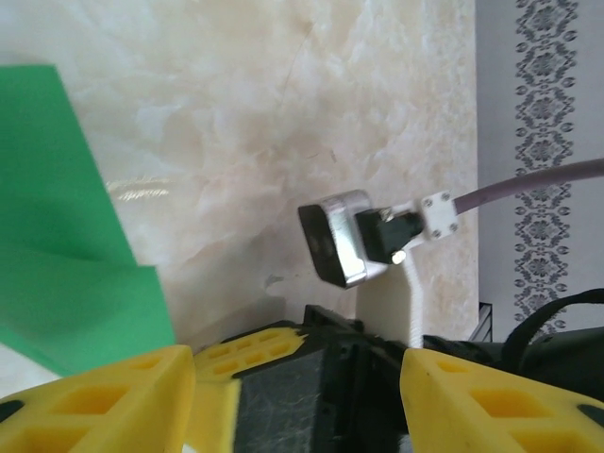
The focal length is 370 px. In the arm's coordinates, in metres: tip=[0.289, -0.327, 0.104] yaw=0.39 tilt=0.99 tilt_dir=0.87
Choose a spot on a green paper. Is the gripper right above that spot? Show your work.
Green paper: at (80, 309)
Spot straight below the gripper: (124, 308)
Gap right in the picture ~ -0.016 m
Gap up in the picture ~ 0.003 m
Picture right, in the arm's axes = (cos(yaw), sin(yaw)) = (cos(0.39), sin(0.39)) = (0.925, 0.380)
Picture up, in the arm's axes = (-sin(yaw), cos(yaw)) = (-0.380, 0.925)
Move = gap right * picture right + gap up * picture up = -0.016 * (0.925, 0.380) + 0.003 * (-0.380, 0.925) = (-0.016, -0.003) m
Target = tip + move = (0.289, -0.327) + (-0.016, -0.003) = (0.273, -0.330) m
Distance to move = sqrt((-0.016)**2 + (-0.003)**2) = 0.016 m
Lined up (within 0.02 m)? 0.016 < 0.02, so yes
